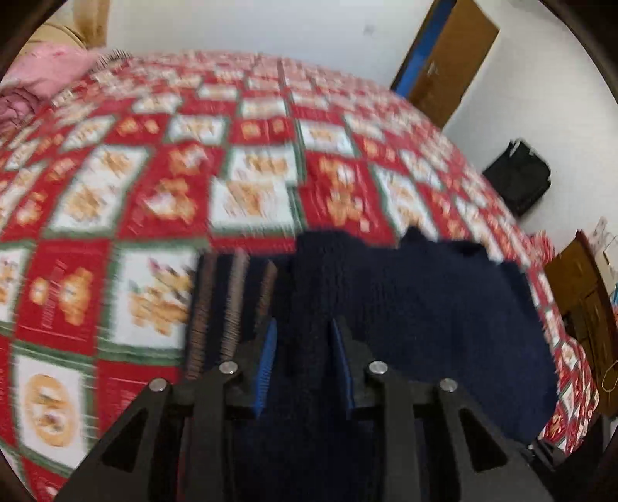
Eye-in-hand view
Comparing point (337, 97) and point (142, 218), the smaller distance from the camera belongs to point (142, 218).
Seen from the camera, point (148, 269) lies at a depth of 130 millimeters.
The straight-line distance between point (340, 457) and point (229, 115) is 371 millimeters.
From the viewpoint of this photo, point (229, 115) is 271 millimeters away.
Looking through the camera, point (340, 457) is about 81 millimeters away.
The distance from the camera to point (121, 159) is 173 millimeters.
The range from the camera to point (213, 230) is 162 millimeters.
